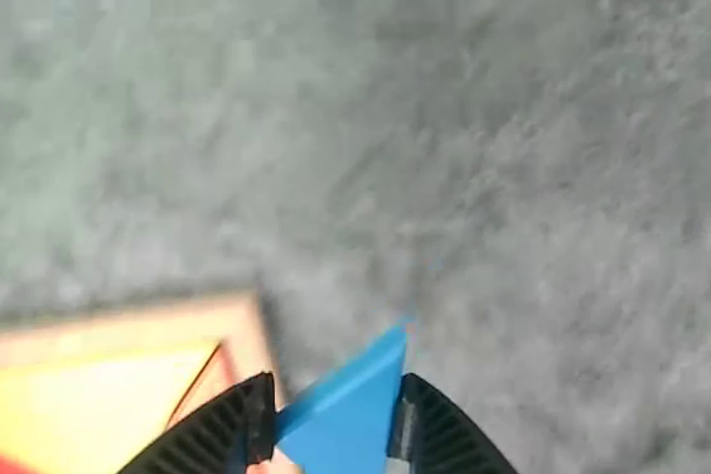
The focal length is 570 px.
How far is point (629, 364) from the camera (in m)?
0.160
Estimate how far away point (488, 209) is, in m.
0.142
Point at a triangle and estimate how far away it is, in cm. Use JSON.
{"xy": [341, 427], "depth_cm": 12.0}
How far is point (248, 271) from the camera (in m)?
0.151
